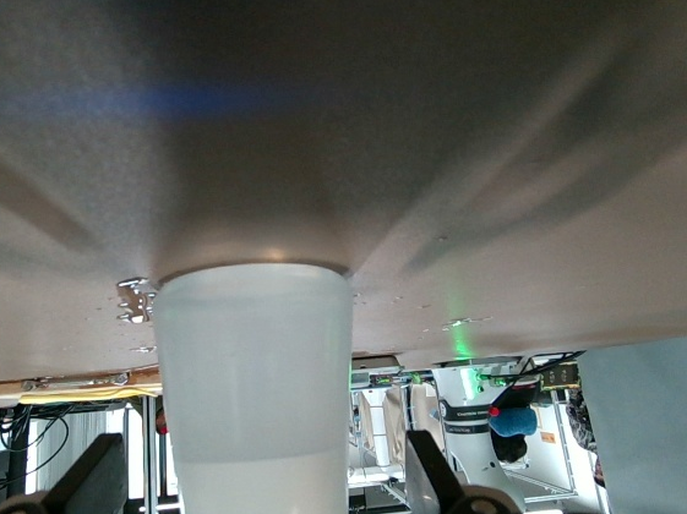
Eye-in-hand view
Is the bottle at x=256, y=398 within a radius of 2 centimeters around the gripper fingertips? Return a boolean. false
